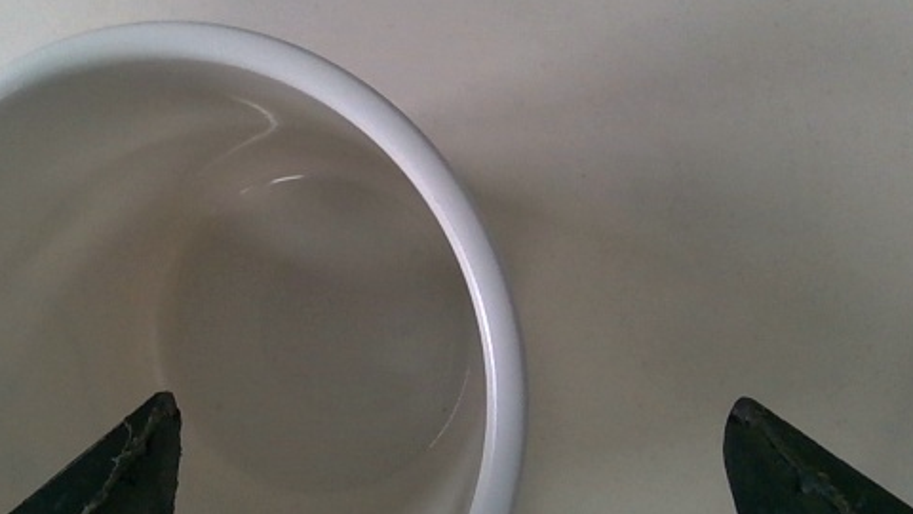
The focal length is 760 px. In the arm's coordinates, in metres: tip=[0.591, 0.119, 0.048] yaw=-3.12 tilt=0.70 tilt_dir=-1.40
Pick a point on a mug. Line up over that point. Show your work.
Mug: pixel (187, 210)
Spot straight below the gripper: (464, 402)
Gap right in the image: about -0.064 m
Gap up in the image: about 0.042 m
Image right, in the arm's axes = (cos(yaw), sin(yaw)) = (cos(-3.12), sin(-3.12)) = (-1.000, -0.022)
Image up, in the arm's axes = (-sin(yaw), cos(yaw)) = (0.022, -1.000)
Move = gap right * image right + gap up * image up = -0.064 * (-1.000, -0.022) + 0.042 * (0.022, -1.000) = (0.065, -0.041) m
Goal = tip + move = (0.591, 0.119) + (0.065, -0.041) = (0.656, 0.078) m
Distance to move = sqrt(0.065^2 + (-0.041)^2) = 0.077 m
Lined up before the move (within 0.02 m)? 0.077 >= 0.02, so no
